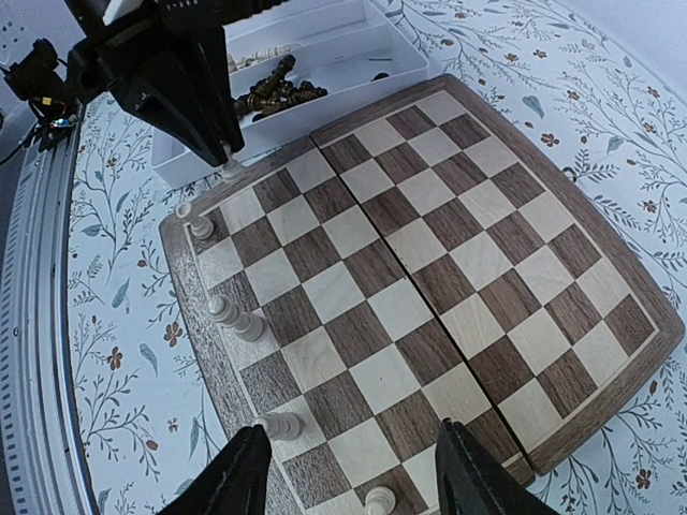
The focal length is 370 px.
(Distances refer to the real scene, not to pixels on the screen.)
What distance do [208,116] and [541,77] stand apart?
325 mm

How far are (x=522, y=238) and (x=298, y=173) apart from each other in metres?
0.164

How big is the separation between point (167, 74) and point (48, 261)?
0.994 feet

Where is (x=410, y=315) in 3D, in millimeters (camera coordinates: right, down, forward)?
(38, 35, 206)

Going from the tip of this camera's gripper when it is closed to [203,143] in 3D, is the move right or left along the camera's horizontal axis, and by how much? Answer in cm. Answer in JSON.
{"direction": "left", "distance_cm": 8.2}

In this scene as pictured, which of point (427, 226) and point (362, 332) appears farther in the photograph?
point (427, 226)

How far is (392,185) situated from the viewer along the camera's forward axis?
0.814 feet

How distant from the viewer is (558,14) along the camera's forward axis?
0.366m

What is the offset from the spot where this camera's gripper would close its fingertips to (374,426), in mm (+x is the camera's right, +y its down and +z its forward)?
(14, 40, 90)

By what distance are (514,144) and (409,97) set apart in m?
0.096

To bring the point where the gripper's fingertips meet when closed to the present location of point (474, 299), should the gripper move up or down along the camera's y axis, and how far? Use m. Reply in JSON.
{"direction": "up", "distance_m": 0.026}

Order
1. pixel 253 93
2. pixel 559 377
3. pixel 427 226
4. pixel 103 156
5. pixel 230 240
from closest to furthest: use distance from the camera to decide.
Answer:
1. pixel 559 377
2. pixel 427 226
3. pixel 230 240
4. pixel 253 93
5. pixel 103 156

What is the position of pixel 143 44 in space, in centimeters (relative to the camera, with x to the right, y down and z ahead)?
(-9.9, -10.3, 14.0)

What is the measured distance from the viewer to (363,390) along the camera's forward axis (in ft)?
0.633

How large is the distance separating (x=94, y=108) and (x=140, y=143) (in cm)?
18.4

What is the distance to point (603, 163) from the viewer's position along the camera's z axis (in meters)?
0.257

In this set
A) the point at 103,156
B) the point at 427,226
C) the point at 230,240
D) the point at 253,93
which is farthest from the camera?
the point at 103,156

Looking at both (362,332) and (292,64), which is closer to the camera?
(362,332)

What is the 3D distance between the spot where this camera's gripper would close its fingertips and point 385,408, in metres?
0.100

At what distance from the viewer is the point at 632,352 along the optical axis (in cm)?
17.0

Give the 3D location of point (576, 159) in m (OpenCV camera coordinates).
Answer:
(0.198, -0.082, 0.263)

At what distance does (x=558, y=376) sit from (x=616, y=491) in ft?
0.331

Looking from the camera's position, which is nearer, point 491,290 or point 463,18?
point 491,290

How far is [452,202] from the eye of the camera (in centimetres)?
23.5

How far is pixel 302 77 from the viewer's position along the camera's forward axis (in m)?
0.356

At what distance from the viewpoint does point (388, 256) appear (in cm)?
22.5

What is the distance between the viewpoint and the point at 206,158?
0.201m
